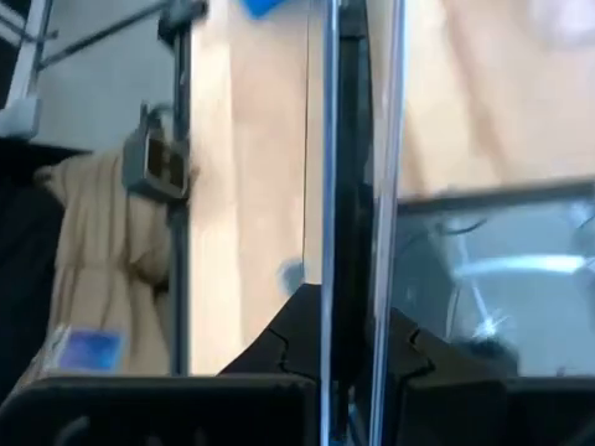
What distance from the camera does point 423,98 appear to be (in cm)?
27.8

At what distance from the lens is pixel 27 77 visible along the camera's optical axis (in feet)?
7.076

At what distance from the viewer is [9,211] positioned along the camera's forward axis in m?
0.627

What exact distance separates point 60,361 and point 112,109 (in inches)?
58.71

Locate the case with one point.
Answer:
(353, 161)

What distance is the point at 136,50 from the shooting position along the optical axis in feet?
6.064

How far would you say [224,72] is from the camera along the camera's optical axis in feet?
1.207

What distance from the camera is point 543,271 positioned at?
0.679ft

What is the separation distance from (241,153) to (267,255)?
94 mm

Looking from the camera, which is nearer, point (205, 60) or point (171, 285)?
point (171, 285)

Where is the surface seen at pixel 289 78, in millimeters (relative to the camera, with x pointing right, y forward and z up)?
(-7, 333, 120)

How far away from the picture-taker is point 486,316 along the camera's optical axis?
0.212 meters

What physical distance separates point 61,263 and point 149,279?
137mm

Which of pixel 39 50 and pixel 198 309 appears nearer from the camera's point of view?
pixel 198 309

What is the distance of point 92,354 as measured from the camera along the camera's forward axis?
1.893 ft

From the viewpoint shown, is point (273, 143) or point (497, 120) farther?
point (273, 143)

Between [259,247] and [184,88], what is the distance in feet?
0.625

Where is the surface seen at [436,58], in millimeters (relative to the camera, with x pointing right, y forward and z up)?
(98, 283, 116)
